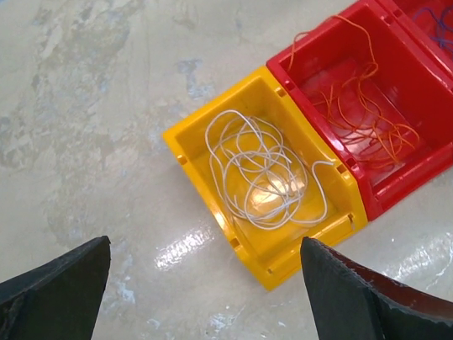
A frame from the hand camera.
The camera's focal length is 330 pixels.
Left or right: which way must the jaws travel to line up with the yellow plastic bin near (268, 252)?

right

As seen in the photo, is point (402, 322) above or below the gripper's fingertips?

below

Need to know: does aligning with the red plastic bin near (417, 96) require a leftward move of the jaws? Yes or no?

no

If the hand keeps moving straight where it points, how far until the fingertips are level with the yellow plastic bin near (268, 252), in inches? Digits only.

3.9

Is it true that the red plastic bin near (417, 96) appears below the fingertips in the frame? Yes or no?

no

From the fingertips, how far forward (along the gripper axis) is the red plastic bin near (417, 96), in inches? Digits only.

7.7

